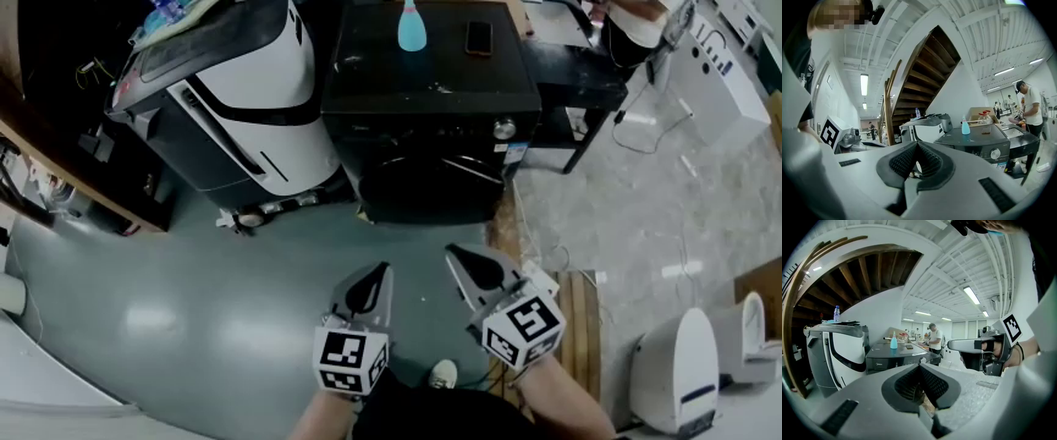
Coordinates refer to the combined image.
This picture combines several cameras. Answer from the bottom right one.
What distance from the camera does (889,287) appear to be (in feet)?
5.28

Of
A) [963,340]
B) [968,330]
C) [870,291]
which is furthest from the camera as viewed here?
[968,330]

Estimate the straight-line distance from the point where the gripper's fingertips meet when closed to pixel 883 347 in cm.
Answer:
73.1

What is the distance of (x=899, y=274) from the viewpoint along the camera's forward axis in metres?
1.27

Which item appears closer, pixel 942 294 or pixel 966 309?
pixel 942 294

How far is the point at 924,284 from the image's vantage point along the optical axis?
1892mm

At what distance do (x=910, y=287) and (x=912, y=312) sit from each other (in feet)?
9.71

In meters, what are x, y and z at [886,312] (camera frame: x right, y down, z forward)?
(-0.932, -0.501, 1.726)

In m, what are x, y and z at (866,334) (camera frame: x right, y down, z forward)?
(-1.105, 0.087, 1.135)

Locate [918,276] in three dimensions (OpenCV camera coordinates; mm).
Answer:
(-13, -1318, 1303)

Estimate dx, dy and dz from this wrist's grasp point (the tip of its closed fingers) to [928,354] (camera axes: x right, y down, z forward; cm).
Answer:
(9.3, 19.5, 53.5)

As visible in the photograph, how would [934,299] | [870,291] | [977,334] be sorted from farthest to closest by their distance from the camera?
[977,334]
[934,299]
[870,291]

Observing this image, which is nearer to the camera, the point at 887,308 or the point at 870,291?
the point at 870,291

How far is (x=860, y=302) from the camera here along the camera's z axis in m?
1.30

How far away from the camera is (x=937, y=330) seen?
1.81 metres

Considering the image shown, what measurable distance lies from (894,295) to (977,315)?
5.05 meters

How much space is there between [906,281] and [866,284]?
111.4cm

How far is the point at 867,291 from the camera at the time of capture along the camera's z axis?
119.7 centimetres

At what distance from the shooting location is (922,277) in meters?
1.34

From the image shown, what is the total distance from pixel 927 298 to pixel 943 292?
831 millimetres

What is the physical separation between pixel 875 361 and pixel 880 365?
0.05m

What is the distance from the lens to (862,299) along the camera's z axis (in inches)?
51.21

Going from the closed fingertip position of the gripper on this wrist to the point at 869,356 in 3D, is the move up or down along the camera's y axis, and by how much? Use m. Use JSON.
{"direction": "down", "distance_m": 0.150}

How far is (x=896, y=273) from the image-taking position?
1215 millimetres

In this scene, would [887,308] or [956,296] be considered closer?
[887,308]

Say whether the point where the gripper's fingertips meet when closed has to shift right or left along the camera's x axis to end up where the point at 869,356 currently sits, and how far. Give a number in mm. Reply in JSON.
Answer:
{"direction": "left", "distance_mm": 388}

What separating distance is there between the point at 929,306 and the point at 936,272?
2497 millimetres
